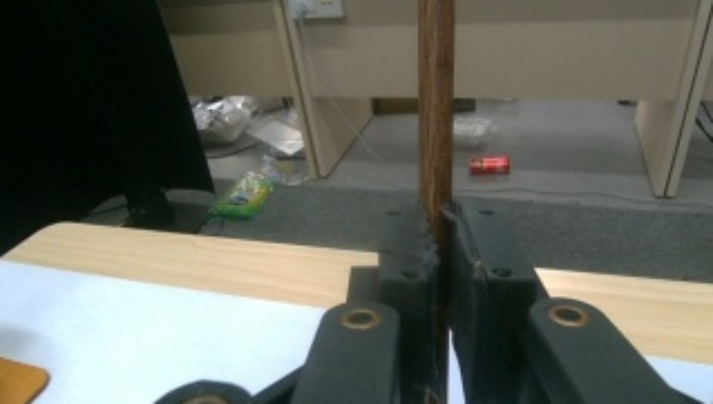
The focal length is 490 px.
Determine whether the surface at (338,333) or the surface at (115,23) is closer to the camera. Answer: The surface at (338,333).
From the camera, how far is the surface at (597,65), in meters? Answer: 1.35 metres.
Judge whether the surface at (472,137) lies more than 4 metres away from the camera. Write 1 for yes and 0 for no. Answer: 0
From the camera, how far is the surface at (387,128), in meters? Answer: 2.22 metres.
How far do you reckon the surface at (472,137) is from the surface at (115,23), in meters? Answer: 1.29 metres.
